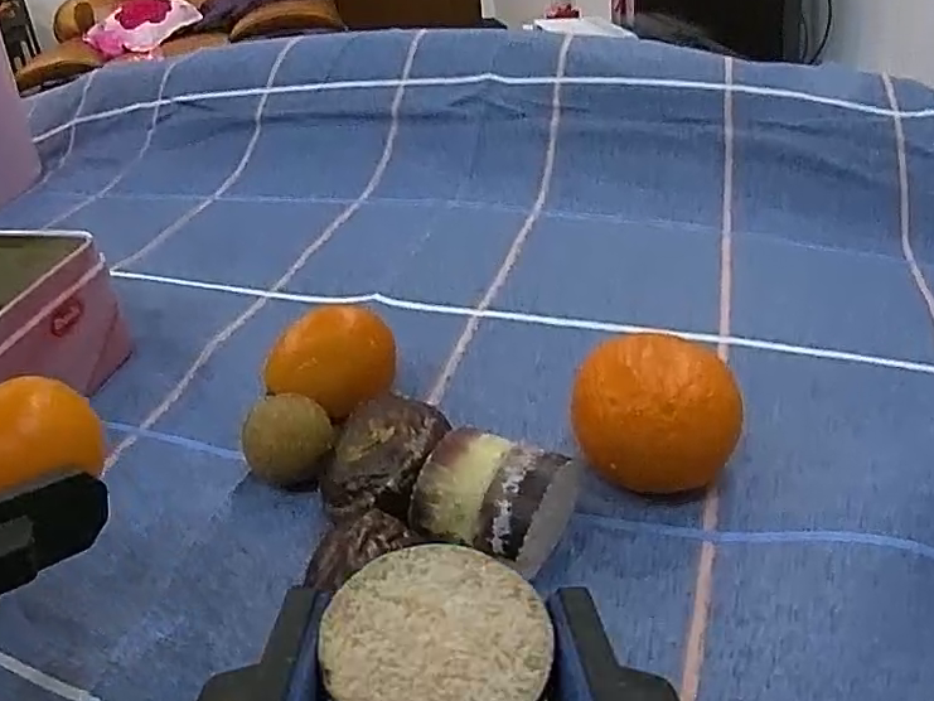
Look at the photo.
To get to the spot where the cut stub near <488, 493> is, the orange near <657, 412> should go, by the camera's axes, 4 centimetres to the left, 2 centimetres down and 2 centimetres back.
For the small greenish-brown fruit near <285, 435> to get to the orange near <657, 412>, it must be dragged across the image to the right.
